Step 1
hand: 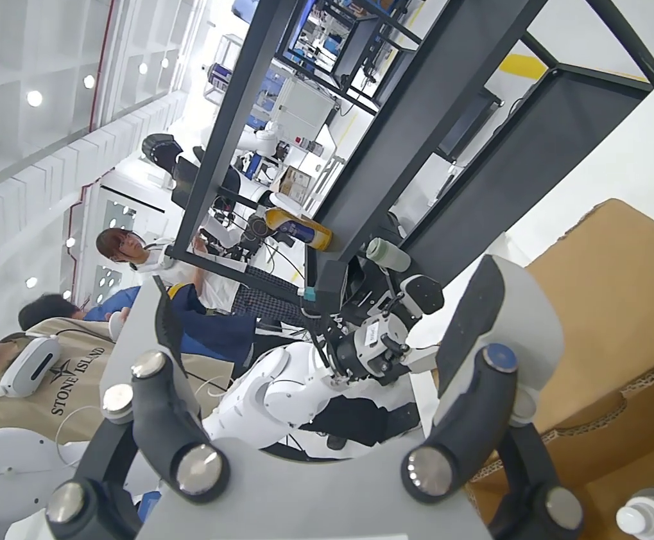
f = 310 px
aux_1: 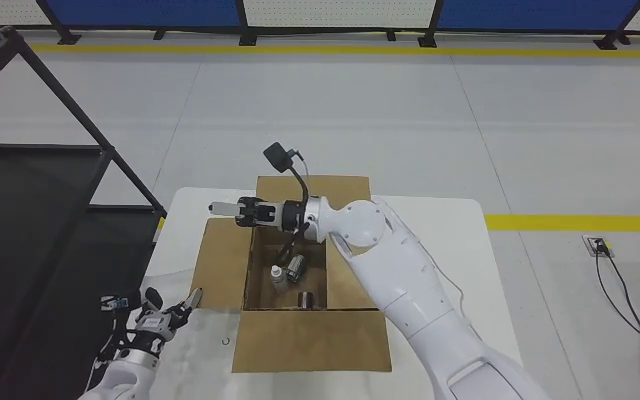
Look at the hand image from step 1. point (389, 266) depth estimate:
40.8 inches
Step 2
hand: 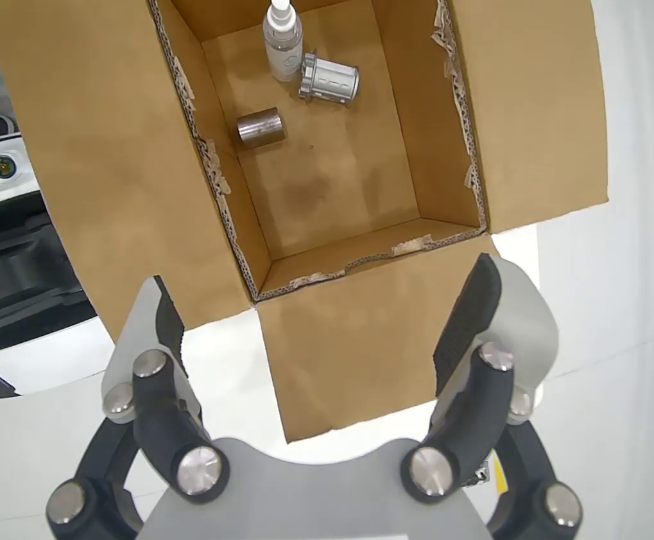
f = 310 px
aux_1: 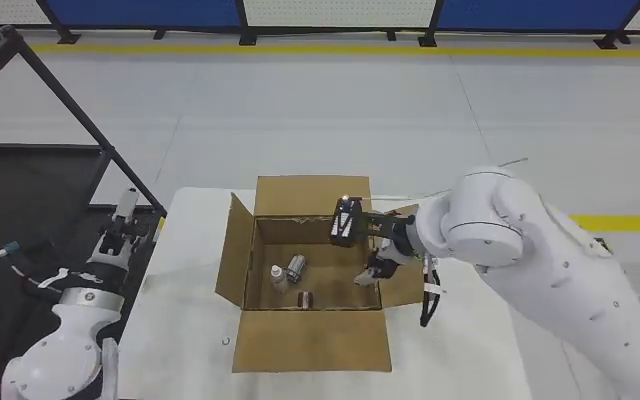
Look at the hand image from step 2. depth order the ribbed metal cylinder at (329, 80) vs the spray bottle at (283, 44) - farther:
The ribbed metal cylinder
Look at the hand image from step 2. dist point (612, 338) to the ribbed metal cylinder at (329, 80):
62.8 inches
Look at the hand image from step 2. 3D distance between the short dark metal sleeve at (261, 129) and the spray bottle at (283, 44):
3.9 inches
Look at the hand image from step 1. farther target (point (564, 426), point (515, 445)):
Point (564, 426)
